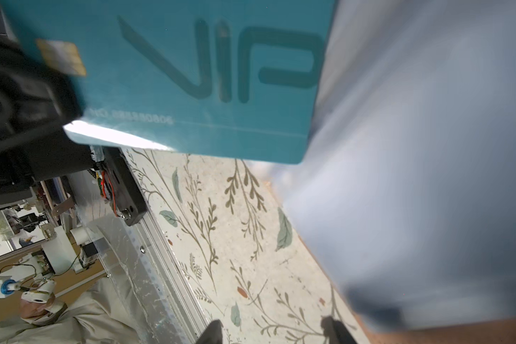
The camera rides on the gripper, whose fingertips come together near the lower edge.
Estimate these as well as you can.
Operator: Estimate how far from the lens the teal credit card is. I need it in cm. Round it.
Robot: approximately 7 cm
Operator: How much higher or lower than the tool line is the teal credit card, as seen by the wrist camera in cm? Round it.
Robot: up 9 cm
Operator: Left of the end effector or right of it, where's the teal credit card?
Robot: left
